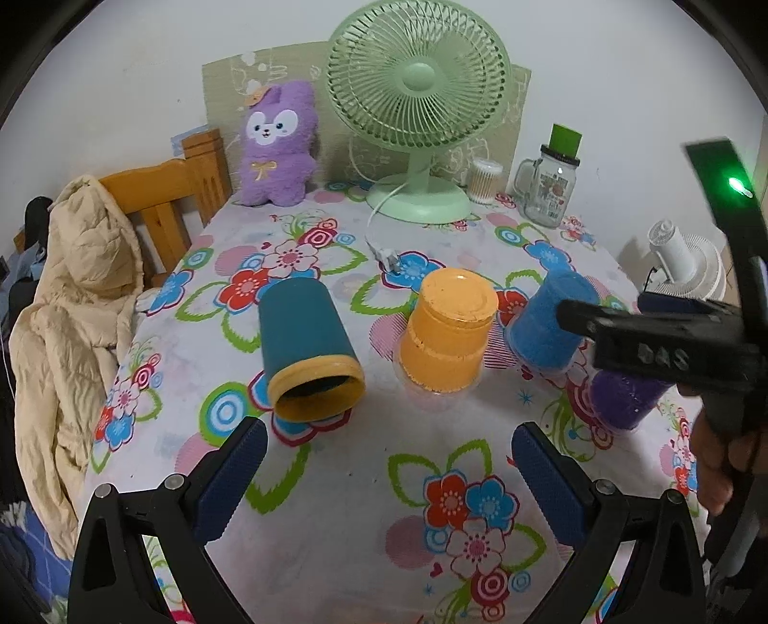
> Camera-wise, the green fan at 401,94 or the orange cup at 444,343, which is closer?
The orange cup.
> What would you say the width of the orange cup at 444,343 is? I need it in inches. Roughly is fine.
2 inches.
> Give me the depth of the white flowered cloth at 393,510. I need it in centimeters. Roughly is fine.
17 centimeters.
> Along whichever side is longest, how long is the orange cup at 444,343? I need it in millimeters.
92 millimeters.
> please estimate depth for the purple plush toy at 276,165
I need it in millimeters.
385 millimeters.
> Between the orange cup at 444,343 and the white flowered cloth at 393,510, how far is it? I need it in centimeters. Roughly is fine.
12 centimeters.
